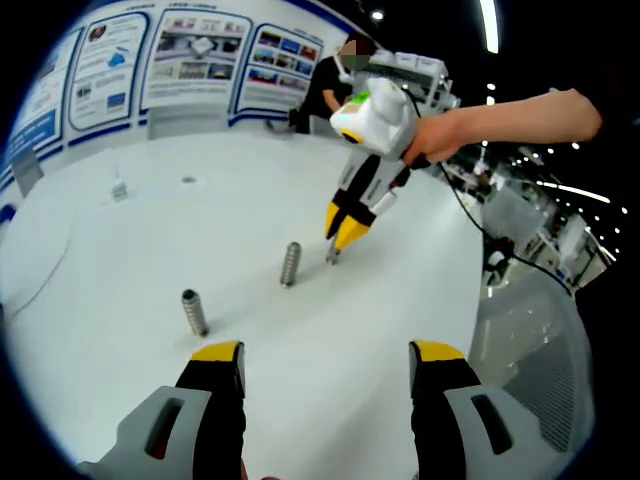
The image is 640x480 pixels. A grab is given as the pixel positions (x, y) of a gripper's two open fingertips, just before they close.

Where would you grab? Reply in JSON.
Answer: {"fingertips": [[177, 324], [216, 311]]}

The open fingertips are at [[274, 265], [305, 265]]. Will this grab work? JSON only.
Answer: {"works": true}

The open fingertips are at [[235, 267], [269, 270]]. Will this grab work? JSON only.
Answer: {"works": false, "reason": "misses"}

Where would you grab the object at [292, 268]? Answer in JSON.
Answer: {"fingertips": [[265, 262], [315, 270]]}

